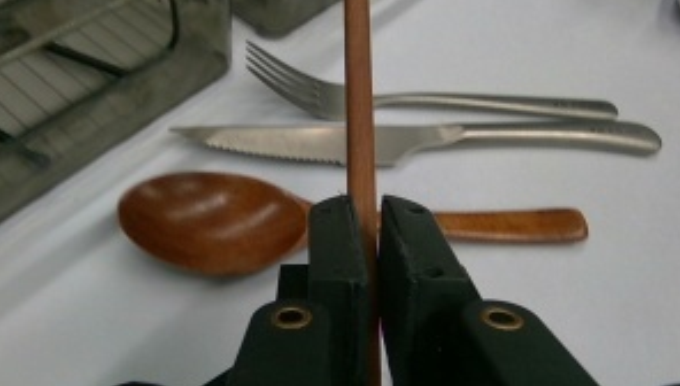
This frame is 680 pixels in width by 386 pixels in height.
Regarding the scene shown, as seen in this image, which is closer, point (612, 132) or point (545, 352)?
point (545, 352)

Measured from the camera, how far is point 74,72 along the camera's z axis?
0.221m

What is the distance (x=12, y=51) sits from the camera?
5.56 inches

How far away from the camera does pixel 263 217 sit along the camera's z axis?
18.0cm

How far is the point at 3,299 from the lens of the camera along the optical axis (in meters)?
0.161

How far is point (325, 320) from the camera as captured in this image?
6.9 centimetres

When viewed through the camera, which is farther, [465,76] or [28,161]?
[465,76]

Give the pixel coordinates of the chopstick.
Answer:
(359, 70)

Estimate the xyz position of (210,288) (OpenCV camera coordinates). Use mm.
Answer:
(-46, 34, 175)

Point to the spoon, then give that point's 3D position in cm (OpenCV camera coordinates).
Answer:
(214,217), at (-4.5, 0.9, 17.5)

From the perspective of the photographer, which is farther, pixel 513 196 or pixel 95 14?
pixel 513 196

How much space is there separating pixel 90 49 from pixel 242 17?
75 millimetres

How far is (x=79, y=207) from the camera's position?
0.185 metres

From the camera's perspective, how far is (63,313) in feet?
0.530

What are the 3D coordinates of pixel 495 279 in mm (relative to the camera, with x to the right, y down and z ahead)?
(60, 34, 195)

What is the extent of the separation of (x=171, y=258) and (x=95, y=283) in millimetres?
30

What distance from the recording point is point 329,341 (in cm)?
6.5

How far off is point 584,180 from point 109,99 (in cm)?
20.7

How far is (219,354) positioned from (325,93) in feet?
0.420
